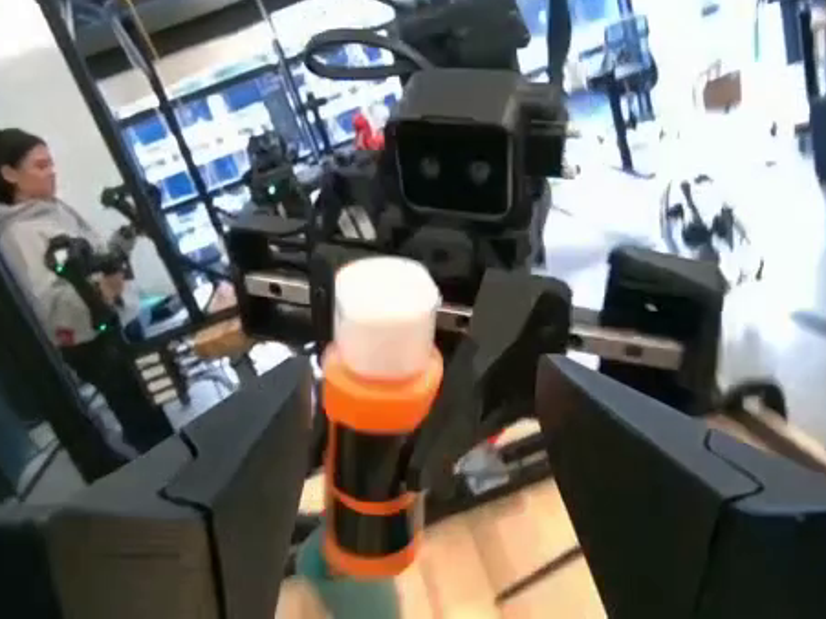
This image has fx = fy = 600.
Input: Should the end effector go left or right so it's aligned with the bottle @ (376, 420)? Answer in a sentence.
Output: In this image, the bottle @ (376, 420) sits on the gripper's left.
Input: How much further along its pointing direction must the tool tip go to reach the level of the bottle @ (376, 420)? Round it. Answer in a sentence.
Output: The approach depth from the fingertips to the bottle @ (376, 420) is about 0.03 meters.
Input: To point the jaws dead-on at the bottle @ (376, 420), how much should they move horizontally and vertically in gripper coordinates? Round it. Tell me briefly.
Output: Move 0.01 meters to the left and 0.03 meters down.
